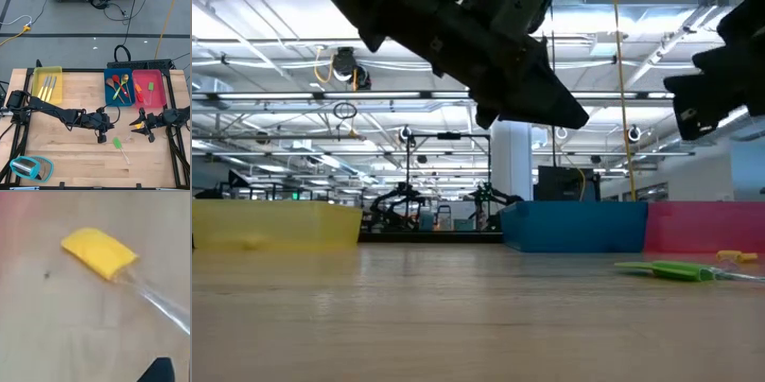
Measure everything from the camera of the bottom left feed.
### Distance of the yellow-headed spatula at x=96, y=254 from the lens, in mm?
302mm

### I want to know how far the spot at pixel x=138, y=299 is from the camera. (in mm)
278mm

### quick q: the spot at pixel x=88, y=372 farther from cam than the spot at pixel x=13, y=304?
no

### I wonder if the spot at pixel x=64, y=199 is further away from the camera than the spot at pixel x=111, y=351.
yes

